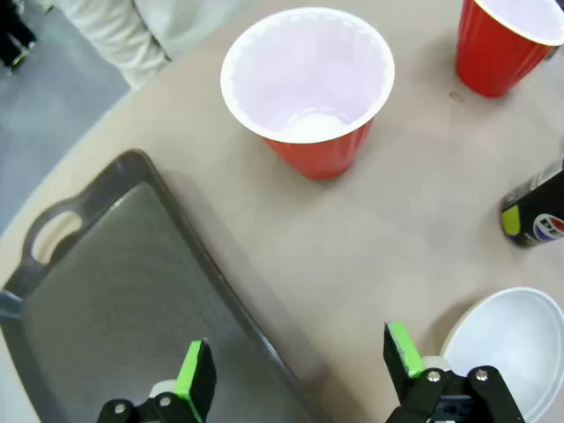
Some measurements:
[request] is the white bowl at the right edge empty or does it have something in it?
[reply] The white bowl looks empty.
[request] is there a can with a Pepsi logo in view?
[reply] Yes, there's a dark can with a Pepsi logo at the right edge.
[request] So how far is the spot at (33, 232) from the bowl near (515, 338)? No need to be exact. Tell me briefly.
[reply] Roughly 449 mm.
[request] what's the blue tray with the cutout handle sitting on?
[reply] The tray is dark grey, not blue; it's on a beige tabletop.
[request] How far away from the viewer does the bowl near (515, 338) sit? No need to be exact. Tell me briefly.
[reply] Around 183 mm.
